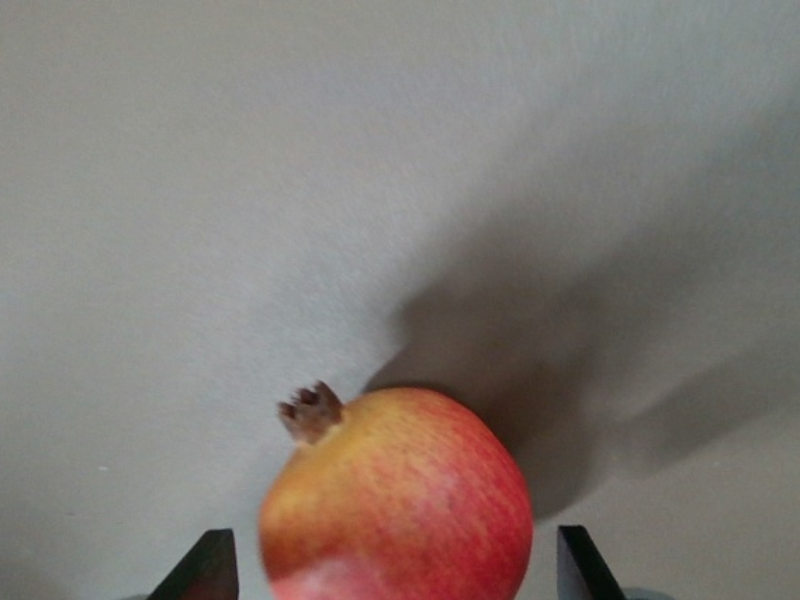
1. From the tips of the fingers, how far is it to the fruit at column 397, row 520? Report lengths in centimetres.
4.1 centimetres
